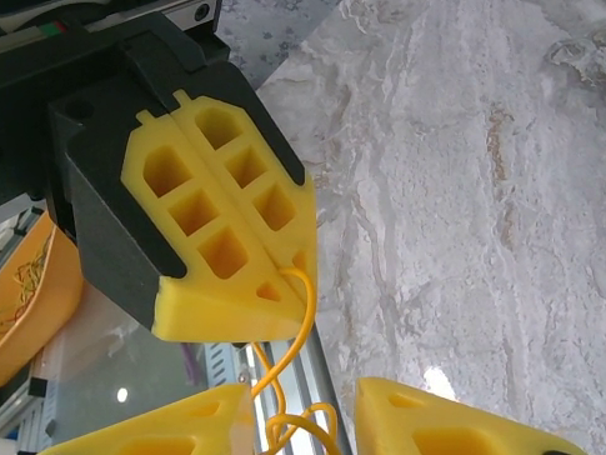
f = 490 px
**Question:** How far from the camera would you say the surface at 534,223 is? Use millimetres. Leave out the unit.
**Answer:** 316

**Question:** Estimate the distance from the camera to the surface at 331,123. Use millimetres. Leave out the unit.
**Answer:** 513

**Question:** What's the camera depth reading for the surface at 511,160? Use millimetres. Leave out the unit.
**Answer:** 346

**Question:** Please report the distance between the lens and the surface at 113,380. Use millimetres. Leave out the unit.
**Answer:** 623

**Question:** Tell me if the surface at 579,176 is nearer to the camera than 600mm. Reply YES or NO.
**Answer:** YES

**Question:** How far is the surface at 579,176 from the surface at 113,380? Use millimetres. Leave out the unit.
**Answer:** 571

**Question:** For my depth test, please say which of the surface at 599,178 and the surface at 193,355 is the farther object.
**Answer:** surface at 193,355

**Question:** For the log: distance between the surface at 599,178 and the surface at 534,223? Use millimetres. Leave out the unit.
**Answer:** 46

